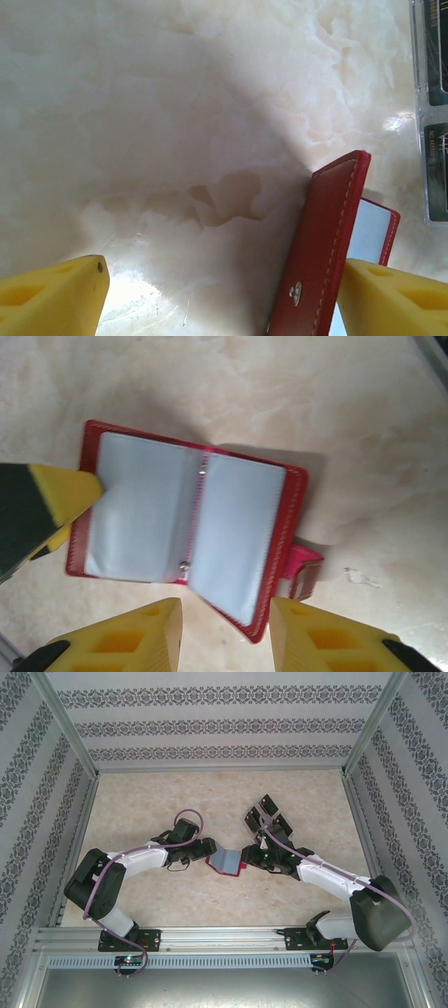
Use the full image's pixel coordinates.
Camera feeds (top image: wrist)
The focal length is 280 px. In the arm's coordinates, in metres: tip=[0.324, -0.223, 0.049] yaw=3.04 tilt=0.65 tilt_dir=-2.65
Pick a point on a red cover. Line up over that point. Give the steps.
Red cover: pixel (322, 239)
Going straight down, the gripper lands at: (179, 239)
Error right in the picture ≈ 0.039 m
Error up in the picture ≈ 0.007 m
Picture right, in the arm's axes = (cos(yaw), sin(yaw)) = (cos(3.04), sin(3.04)) = (-0.995, 0.101)
Picture up, in the arm's axes = (-sin(yaw), cos(yaw)) = (-0.101, -0.995)
Move = error right × picture right + error up × picture up = 0.039 × (-0.995, 0.101) + 0.007 × (-0.101, -0.995) = (-0.040, -0.003) m
Goal = tip + move = (0.324, -0.223) + (-0.040, -0.003) = (0.284, -0.226) m
Length of the move = √((-0.040)² + (-0.003)²) = 0.040 m
Lined up already (within 0.02 m)? 0.040 ≥ 0.02, so no
